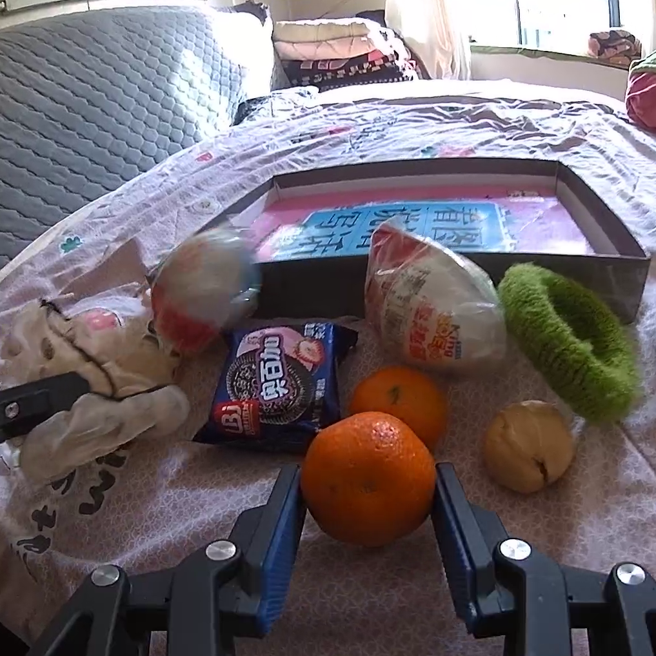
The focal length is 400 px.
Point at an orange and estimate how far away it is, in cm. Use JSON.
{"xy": [367, 473], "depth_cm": 10.0}
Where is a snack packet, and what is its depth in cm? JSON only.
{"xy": [275, 397], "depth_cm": 15.8}
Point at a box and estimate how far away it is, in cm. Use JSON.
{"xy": [554, 222], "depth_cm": 26.5}
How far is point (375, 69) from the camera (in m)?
1.507
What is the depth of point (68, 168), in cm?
58.1
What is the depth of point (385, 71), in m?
1.515
